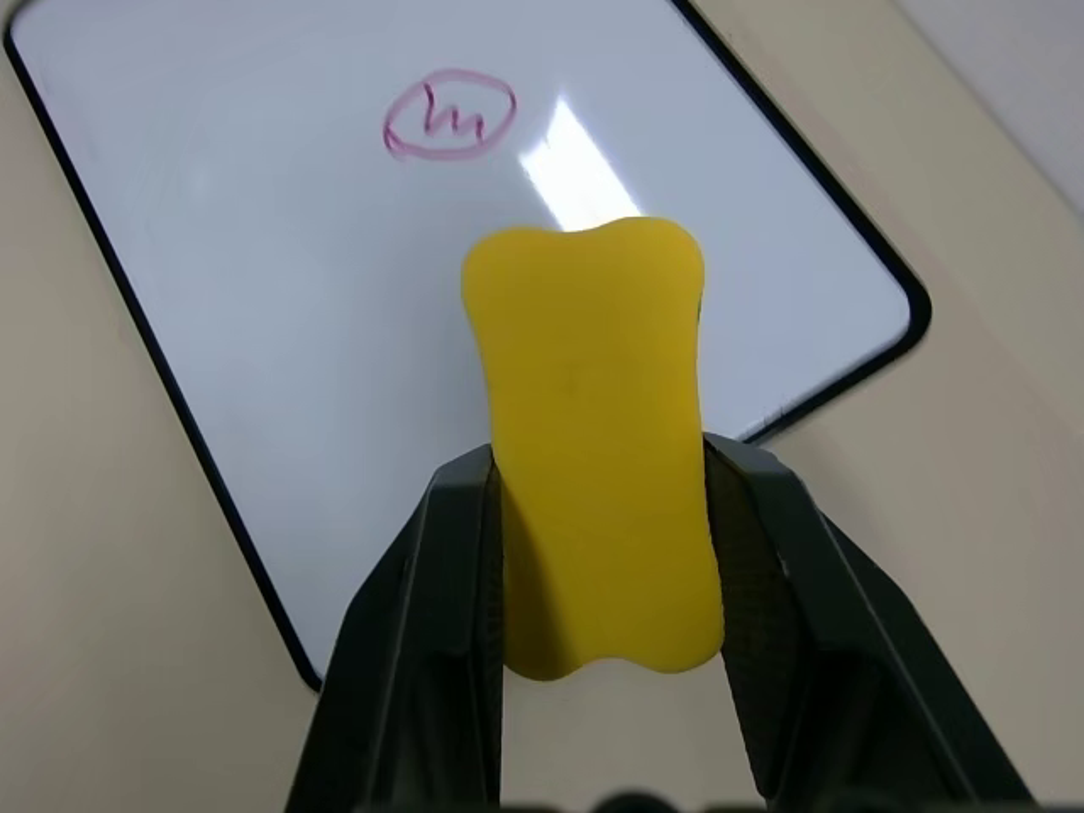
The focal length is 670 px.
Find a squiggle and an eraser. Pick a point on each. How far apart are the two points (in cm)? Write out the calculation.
Squiggle: at (449, 116), depth ≈ 19.8 cm
Eraser: at (588, 442), depth ≈ 9.1 cm
Gap in the image plane ≈ 9.7 cm
Depth gap = 19.8 − 9.1 = 10.7 cm
Total distance = √(gap in the image plane² + depth gap²) = √(9.7² + 10.7²) = 14.4 cm
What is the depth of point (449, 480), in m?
0.083
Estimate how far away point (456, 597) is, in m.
0.065
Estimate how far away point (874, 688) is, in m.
0.061
